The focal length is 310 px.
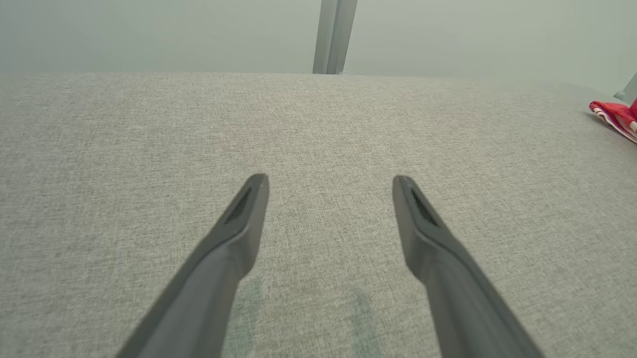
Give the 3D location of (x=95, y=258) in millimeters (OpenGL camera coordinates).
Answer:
(-97, -35, -132)

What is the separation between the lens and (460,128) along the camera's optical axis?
27.0 cm

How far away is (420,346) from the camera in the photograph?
12.7cm

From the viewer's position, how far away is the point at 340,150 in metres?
0.22

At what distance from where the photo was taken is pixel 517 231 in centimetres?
18.4

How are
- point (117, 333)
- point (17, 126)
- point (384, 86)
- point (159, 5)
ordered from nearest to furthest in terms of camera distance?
1. point (117, 333)
2. point (17, 126)
3. point (384, 86)
4. point (159, 5)

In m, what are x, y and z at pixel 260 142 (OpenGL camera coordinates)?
(-0.039, 0.025, -0.210)

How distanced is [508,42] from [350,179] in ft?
2.54

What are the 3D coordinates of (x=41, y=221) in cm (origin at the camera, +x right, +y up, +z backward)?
(-13.1, -2.0, -14.1)

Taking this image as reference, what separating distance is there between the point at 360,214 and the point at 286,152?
0.217 feet

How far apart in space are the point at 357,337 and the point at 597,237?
0.581ft

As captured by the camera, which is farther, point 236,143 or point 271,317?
point 236,143

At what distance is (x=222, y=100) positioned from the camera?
9.90 inches

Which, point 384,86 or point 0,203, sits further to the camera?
point 384,86

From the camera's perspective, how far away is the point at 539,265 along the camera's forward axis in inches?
6.57

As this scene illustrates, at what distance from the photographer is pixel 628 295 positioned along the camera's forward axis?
0.16m

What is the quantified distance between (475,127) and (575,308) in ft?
0.55

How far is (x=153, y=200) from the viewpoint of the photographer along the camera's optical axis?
16.0 centimetres

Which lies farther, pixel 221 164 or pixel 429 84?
pixel 429 84

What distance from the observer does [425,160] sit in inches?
8.79

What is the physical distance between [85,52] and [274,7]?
33.2cm

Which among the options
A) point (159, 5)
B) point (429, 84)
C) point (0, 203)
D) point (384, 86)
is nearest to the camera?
point (0, 203)

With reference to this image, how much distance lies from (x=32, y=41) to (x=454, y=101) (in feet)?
2.09
